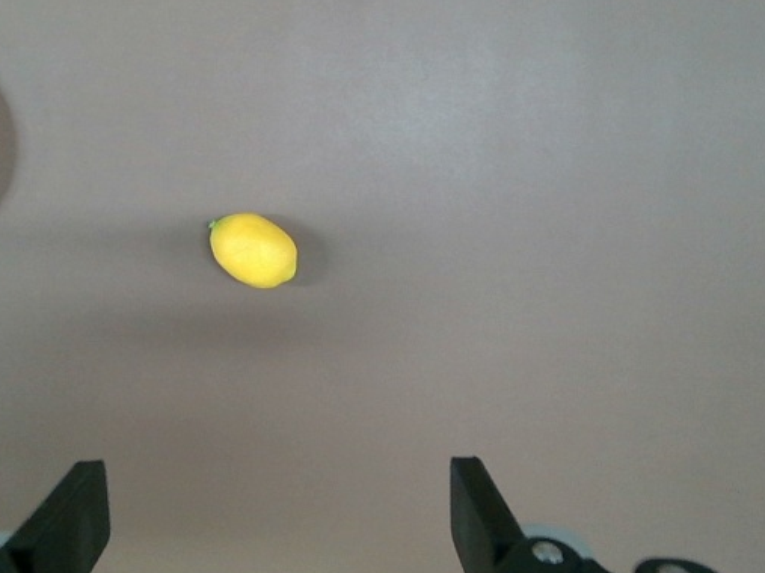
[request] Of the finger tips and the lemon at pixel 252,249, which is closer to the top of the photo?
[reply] The lemon at pixel 252,249.
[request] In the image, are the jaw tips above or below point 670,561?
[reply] Above.
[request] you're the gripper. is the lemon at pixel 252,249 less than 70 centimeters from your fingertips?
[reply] Yes.
